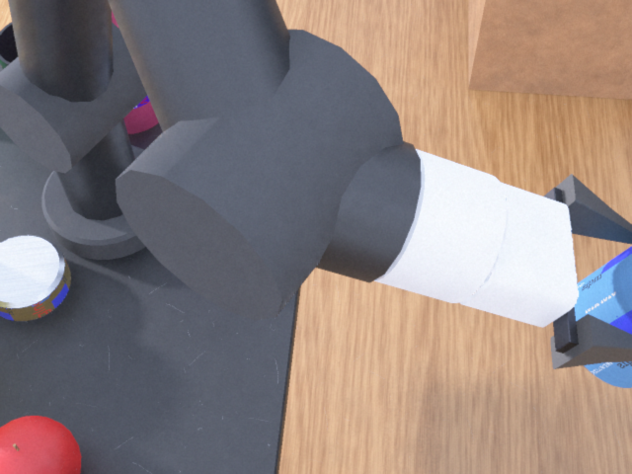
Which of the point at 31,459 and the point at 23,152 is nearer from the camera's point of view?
the point at 31,459

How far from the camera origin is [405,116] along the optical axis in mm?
1887

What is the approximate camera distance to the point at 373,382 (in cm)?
155.3

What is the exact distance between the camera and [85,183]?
0.85m

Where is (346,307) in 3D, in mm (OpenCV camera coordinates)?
(55, 129, 1635)

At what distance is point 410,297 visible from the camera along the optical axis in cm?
164.5

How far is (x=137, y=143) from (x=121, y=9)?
0.60m

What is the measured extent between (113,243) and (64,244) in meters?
0.06

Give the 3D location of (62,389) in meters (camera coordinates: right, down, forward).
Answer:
(-0.240, 0.144, 0.844)

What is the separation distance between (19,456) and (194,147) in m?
0.44

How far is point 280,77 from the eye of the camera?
42.1cm

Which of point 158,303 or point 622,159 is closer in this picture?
point 158,303

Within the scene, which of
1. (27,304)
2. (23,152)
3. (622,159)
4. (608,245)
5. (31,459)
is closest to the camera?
(31,459)

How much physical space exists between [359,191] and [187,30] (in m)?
0.11

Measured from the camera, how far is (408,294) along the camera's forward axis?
64.90 inches

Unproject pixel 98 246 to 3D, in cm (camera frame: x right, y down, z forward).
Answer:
(-21.9, 0.9, 89.7)

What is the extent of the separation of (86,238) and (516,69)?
1213 millimetres

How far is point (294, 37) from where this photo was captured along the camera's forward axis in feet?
1.44

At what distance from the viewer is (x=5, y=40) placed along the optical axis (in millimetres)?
963

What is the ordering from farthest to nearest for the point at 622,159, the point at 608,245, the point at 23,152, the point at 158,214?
the point at 622,159
the point at 608,245
the point at 23,152
the point at 158,214

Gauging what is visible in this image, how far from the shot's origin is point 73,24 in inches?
26.19

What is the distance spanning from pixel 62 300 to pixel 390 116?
1.803 feet
